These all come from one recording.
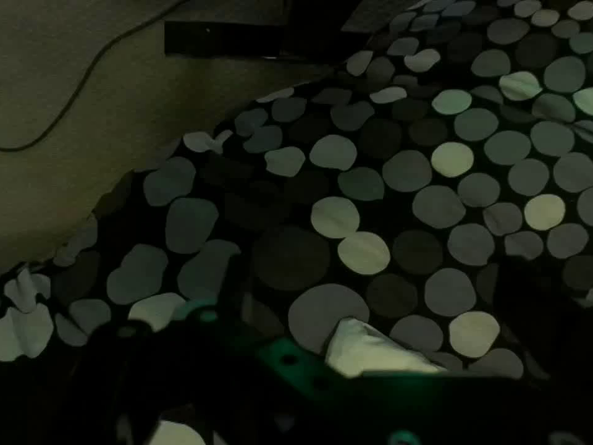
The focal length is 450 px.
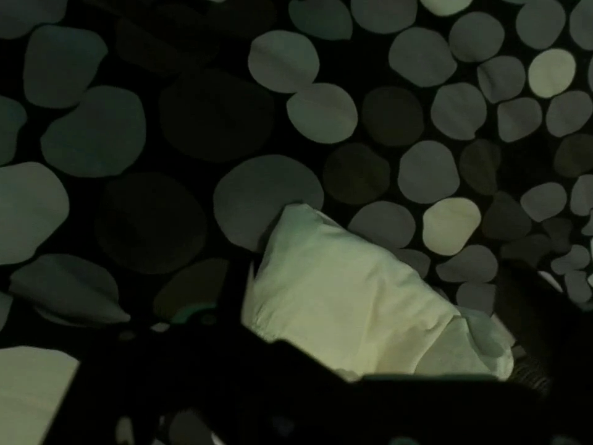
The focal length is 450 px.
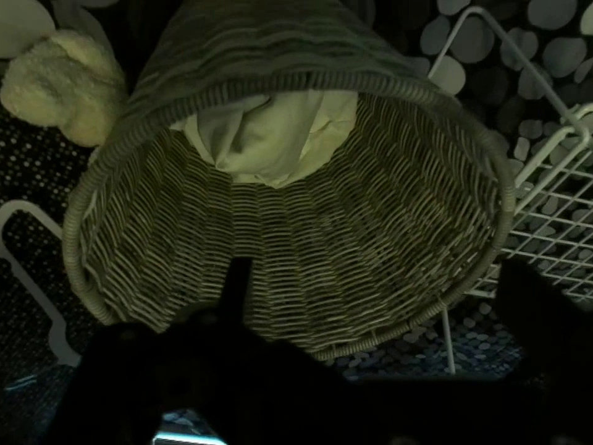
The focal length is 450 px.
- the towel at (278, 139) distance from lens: 40 centimetres
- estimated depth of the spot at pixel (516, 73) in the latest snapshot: 48 centimetres
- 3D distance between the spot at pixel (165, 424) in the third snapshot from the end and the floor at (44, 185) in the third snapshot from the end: 96 centimetres
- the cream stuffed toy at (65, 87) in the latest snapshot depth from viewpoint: 41 centimetres
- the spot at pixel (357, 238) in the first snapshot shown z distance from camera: 49 centimetres
